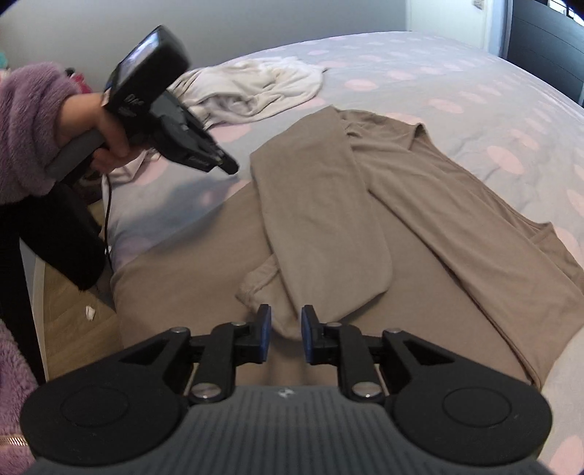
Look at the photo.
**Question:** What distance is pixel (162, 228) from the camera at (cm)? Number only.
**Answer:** 31.5

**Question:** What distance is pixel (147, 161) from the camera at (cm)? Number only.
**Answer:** 42.0

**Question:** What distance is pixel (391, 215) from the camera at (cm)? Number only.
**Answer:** 27.5

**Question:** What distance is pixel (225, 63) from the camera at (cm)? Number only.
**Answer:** 76.9

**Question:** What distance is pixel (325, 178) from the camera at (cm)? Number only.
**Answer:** 31.3

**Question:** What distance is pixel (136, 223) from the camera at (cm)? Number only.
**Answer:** 33.1

